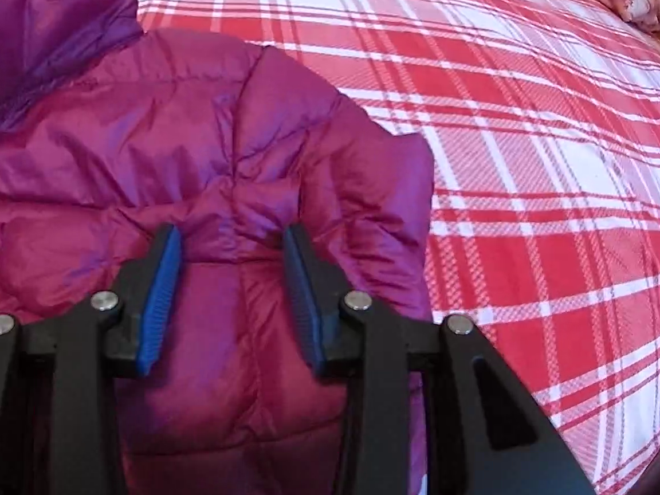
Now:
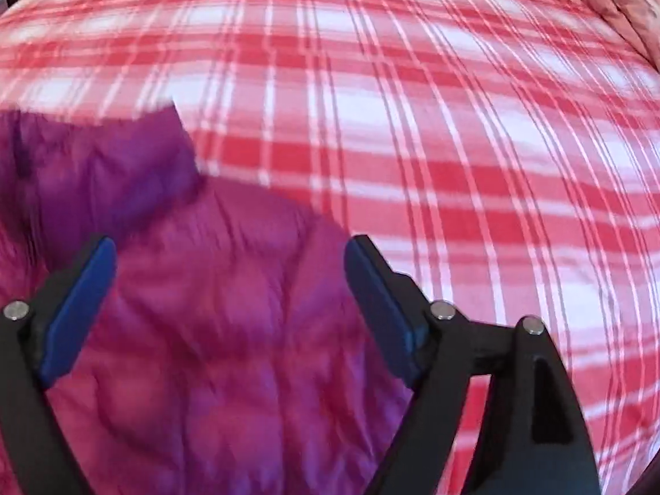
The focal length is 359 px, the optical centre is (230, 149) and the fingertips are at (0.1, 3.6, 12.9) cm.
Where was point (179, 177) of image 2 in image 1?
[119, 24]
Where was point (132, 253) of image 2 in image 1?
[63, 95]
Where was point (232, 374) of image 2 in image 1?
[172, 216]
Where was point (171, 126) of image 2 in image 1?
out of view
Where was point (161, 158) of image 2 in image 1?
out of view
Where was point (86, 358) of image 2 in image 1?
out of view
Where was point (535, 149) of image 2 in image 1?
[501, 35]
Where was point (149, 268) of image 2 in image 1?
[79, 104]
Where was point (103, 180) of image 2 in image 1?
[38, 7]
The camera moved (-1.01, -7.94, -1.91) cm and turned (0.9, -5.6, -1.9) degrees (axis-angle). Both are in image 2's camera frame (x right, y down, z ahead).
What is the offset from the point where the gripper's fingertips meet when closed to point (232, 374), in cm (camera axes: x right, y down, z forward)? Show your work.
Match in image 1: (172, 216)
Lens distortion: too large to triangulate
Estimated depth ≈ 12.7 cm
Right of the camera ≈ 0.1 cm
Down from the camera ≈ 9.3 cm
Offset = (right, down, depth) − fingertips = (0.1, 9.3, 12.7) − (0.1, 3.6, 12.9) = (0.0, 5.7, -0.2) cm
Is that point where the fingertips would close? no
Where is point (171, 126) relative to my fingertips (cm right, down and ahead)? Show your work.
Match in image 1: out of view, so can't triangulate
Estimated depth ≈ 19.4 cm
Right of the camera = (x − centre x) × depth / focal length = (171 − 230) × 19.4 / 359 = -3.2 cm
Down from the camera = (y − centre y) × depth / focal length = (126 − 149) × 19.4 / 359 = -1.2 cm
Offset = (right, down, depth) − fingertips = (-3.2, -1.2, 19.4) − (0.1, 3.6, 12.9) = (-3.3, -4.8, 6.5) cm
Is that point where the fingertips would close? no
